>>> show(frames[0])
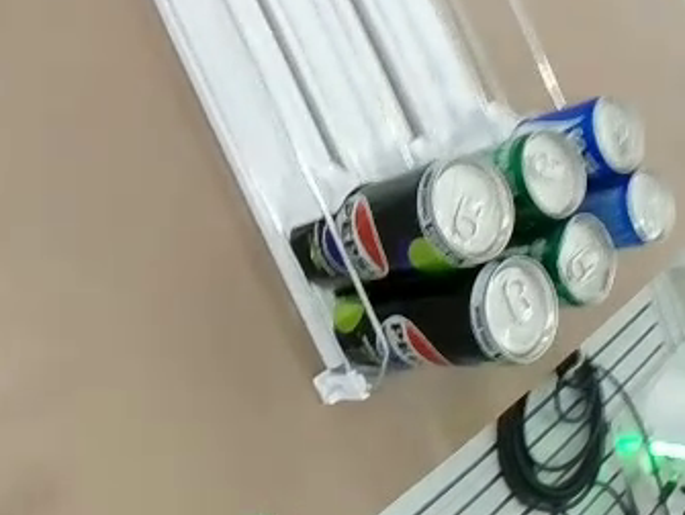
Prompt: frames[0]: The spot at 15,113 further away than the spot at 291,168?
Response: Nope

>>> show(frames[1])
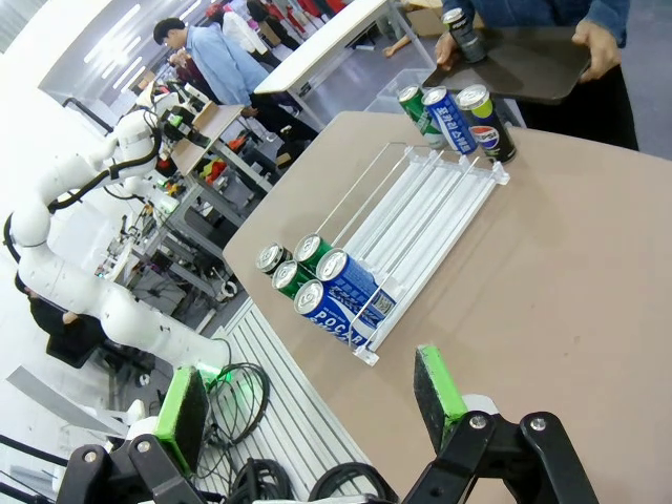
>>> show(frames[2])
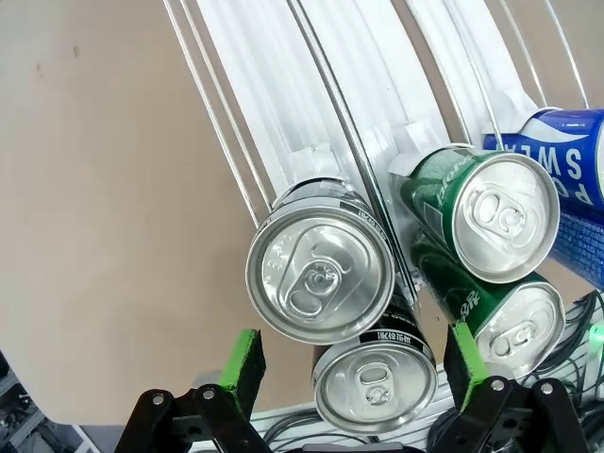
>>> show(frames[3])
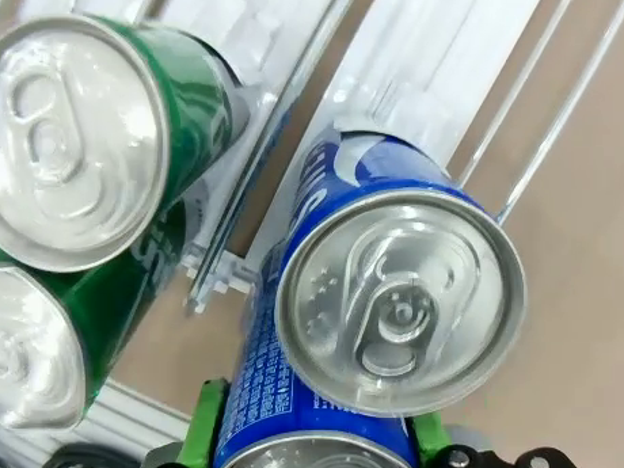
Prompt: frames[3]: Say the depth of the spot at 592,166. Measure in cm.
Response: 22.4 cm

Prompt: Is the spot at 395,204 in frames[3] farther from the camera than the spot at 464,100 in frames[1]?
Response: Nope

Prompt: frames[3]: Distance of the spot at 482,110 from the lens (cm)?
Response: 21.5 cm

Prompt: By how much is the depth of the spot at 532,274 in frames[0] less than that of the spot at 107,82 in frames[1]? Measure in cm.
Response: 393.5 cm

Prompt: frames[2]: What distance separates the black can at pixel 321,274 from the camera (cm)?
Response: 12.0 cm

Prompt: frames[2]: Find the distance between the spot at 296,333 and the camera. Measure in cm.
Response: 12.7 cm

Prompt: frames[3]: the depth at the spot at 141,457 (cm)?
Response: 48.1 cm

